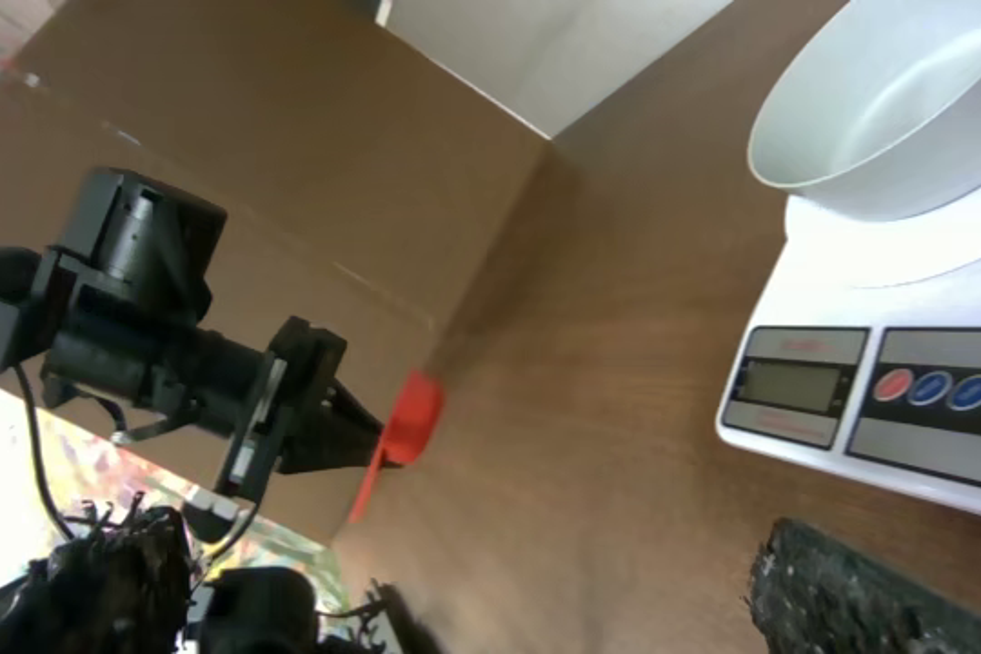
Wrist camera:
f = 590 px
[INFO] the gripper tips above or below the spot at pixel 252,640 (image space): above
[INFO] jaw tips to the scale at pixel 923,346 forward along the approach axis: 0.13m
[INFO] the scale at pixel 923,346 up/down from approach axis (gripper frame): 0.03m down
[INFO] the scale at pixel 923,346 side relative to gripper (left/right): right
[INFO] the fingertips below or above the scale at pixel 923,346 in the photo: below
